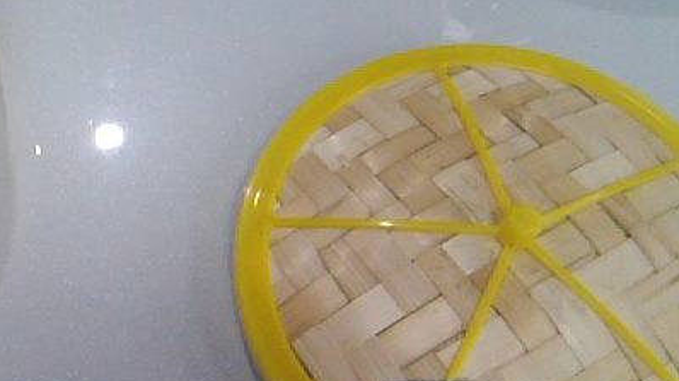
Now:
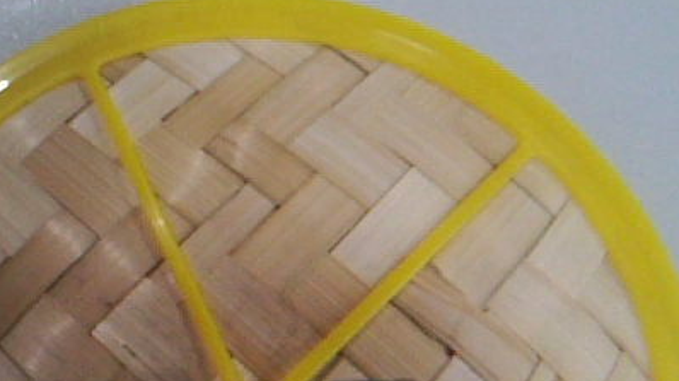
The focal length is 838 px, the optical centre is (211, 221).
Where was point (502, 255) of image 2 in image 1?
[663, 203]
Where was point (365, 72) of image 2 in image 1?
[595, 102]
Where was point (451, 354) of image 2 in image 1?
[628, 236]
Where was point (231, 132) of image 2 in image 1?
[518, 109]
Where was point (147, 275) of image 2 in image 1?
[465, 159]
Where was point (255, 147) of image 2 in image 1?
[531, 118]
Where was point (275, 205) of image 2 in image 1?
[539, 145]
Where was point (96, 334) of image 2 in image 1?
[434, 179]
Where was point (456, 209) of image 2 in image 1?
[640, 175]
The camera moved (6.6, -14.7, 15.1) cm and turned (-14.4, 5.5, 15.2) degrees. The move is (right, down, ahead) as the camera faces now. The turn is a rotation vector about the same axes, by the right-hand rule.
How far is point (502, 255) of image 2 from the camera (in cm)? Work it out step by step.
In image 1: (663, 203)
Lens distortion: small
With the camera's turn undone = (663, 203) rotated by (14.4, -5.5, -15.2) degrees = (537, -116)
Shift in y = -116 - 255 = -371 px
Pixels from centre = -116 - 221 = -337 px
Depth = (focal length × move down - pixels from centre × move ahead) / shift = (838 × (-14.7) - (-337) × 15.1) / (-371) = (-12318.6 - (-5088.7)) / (-371) = -7229.9 / (-371) = 19.5 cm
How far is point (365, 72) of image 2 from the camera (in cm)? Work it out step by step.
In image 1: (595, 102)
Lens distortion: small
With the camera's turn undone = (595, 102) rotated by (14.4, -5.5, -15.2) degrees = (455, -208)
Shift in y = -208 - 72 = -280 px
Pixels from centre = -208 - 221 = -429 px
Depth = (focal length × move down - pixels from centre × move ahead) / shift = (838 × (-14.7) - (-429) × 15.1) / (-280) = (-12318.6 - (-6477.9)) / (-280) = -5840.7 / (-280) = 20.9 cm
